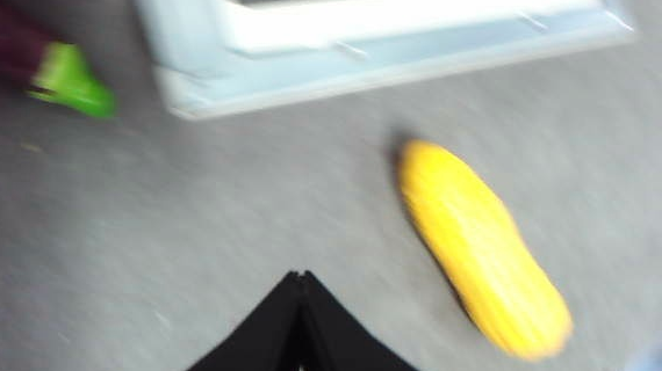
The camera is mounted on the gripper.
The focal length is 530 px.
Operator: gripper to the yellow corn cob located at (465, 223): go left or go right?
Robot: right
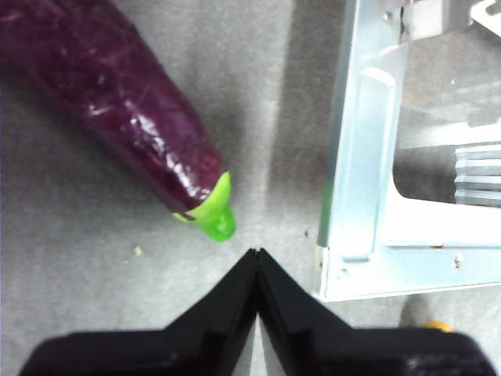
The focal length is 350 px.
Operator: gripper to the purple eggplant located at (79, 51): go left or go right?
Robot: left
